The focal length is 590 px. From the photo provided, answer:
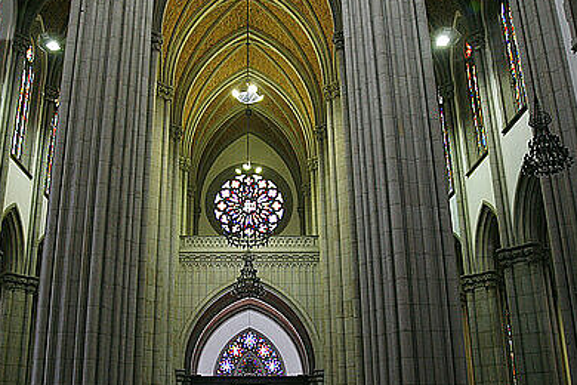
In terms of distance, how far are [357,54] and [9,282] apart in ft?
45.9

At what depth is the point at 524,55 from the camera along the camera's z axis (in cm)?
1435

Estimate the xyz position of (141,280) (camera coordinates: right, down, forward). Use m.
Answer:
(-3.34, 1.99, 13.10)

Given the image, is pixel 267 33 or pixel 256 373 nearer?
pixel 267 33

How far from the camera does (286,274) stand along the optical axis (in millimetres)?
26742

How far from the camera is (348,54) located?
14.2 m

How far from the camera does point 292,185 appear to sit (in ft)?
119

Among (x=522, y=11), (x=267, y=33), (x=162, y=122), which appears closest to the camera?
(x=522, y=11)

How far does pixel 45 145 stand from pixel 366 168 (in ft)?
46.0

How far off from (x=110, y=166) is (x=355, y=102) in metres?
5.65

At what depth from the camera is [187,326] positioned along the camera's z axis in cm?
2547

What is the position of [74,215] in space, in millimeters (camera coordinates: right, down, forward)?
(-4224, 447, 11369)

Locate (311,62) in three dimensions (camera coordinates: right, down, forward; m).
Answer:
(0.99, -5.79, 27.17)

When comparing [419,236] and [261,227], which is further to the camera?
[261,227]

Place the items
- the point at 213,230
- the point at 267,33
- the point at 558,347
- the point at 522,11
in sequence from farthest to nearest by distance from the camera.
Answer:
1. the point at 213,230
2. the point at 267,33
3. the point at 558,347
4. the point at 522,11

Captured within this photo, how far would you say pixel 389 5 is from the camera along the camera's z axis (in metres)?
13.5

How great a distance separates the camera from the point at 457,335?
11266mm

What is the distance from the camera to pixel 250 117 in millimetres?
35661

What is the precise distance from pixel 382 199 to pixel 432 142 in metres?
1.61

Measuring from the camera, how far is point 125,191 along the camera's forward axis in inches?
475

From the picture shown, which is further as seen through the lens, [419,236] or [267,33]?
[267,33]

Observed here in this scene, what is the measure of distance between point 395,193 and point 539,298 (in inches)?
290

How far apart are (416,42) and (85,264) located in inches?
330
